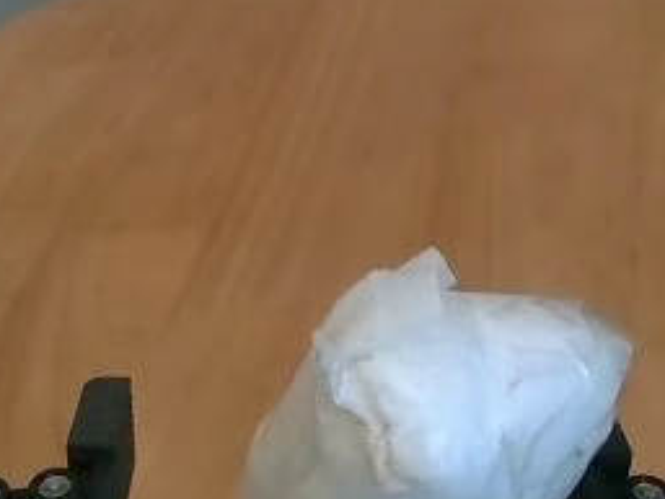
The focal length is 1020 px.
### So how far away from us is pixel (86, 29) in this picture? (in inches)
About 21.8 in.

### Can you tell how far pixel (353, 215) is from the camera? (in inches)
The camera is 14.0 in from pixel (353, 215).

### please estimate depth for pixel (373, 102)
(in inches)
Pixel (373, 102) sits about 15.8 in away.

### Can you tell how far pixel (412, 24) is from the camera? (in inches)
It's about 17.1 in away.

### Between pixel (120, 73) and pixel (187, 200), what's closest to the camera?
Pixel (187, 200), by the look of it.

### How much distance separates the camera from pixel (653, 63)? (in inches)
That's 14.1 in.

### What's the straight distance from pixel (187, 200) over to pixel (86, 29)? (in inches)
approx 8.0 in

